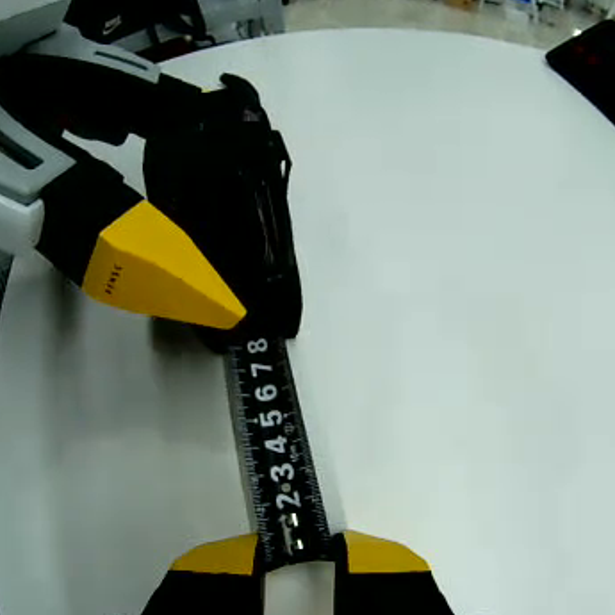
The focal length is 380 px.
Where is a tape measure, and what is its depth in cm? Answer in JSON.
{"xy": [282, 485], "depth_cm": 11.2}
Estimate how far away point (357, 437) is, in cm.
13.8
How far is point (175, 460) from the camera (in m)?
0.14
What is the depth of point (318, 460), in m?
0.14
